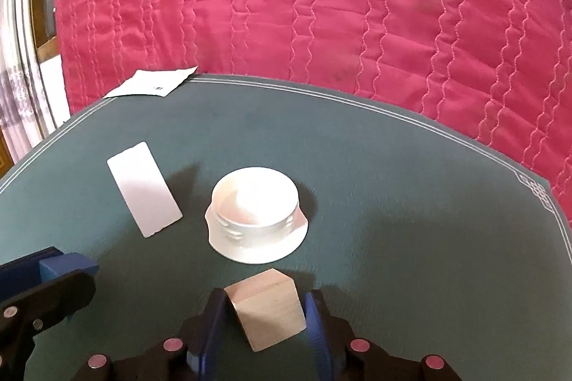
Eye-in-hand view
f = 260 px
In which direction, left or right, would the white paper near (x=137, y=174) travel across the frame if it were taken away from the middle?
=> left
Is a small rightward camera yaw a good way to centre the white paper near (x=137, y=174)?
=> no
